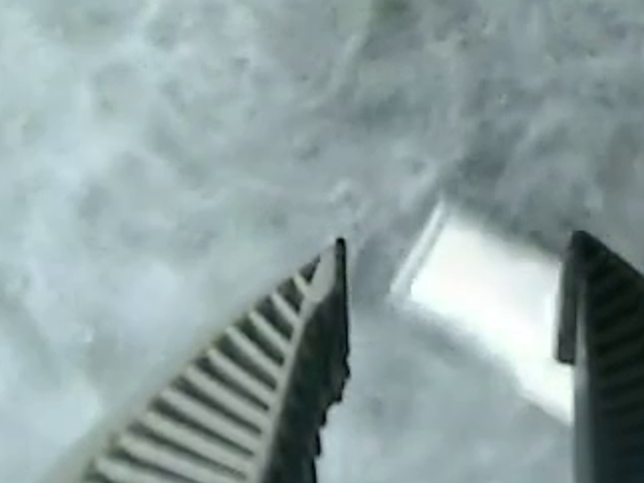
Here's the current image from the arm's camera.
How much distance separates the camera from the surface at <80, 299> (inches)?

6.0 in

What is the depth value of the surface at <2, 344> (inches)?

6.2 in

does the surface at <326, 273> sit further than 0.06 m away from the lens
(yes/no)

yes

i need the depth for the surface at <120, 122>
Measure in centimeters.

13.9 cm

